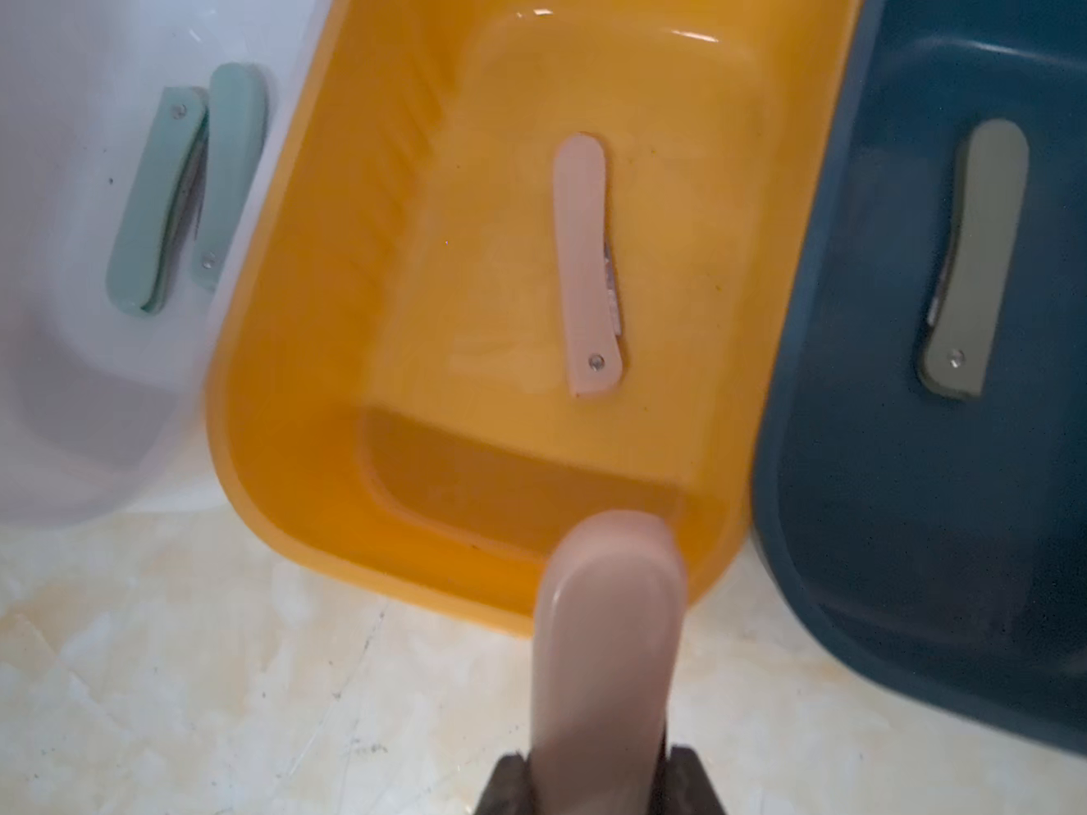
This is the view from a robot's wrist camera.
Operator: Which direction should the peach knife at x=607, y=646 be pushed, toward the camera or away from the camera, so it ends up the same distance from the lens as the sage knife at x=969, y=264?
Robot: away from the camera
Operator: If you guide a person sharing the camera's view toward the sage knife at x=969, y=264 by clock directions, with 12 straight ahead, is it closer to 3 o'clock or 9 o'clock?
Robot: 3 o'clock
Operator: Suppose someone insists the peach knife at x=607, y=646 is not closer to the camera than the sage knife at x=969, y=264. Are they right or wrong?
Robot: wrong
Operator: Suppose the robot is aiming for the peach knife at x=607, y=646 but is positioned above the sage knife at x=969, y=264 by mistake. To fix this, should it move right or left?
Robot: left
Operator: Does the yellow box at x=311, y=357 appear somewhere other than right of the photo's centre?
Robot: yes
